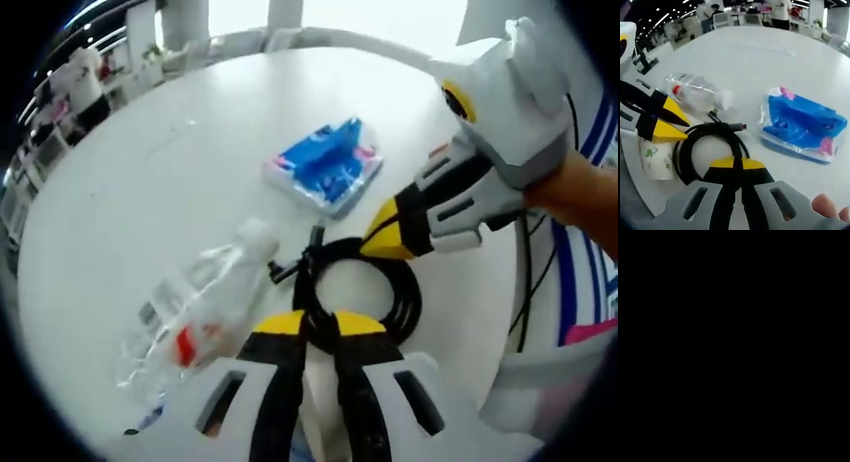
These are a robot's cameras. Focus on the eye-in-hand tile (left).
Input: Give the depth of the point at column 449, row 240 relative to the camera. [centimetres] Digits only.
Output: 10.3
Input: Which sits further from the lens, the point at column 388, row 227 or the smooth white table located at column 145, row 192?
Output: smooth white table located at column 145, row 192
Input: What's the camera depth reading for the point at column 414, row 269 (centimetres)? Digits only.
Output: 18.0
Input: Give the depth of the point at column 420, row 145 relative to the camera. [centimetres] Digits only.
Output: 31.5
